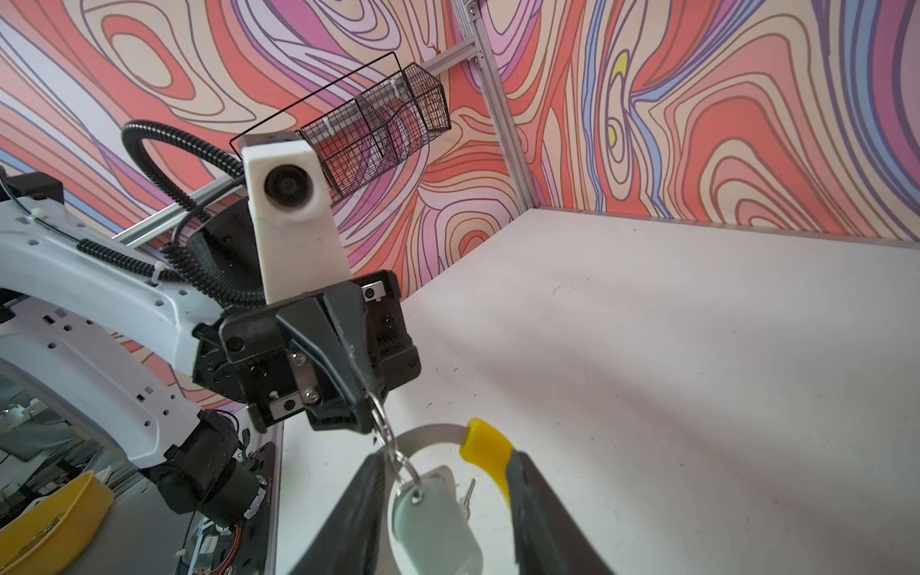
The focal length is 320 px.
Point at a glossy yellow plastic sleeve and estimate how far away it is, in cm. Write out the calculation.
Location: (487, 450)
Edge pixels: (483, 469), (510, 442)
Size in the image = √((510 - 483)² + (469 - 442)²) = 38 px
Real size ≈ 1.2 cm
Depth = focal length × real size / size in the image = 320 × 1.2 / 38 = 10.1 cm
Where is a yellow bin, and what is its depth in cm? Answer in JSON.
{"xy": [84, 504], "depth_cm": 56.4}
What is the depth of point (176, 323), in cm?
25.5
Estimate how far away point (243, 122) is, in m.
0.598
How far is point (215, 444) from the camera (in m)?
0.398
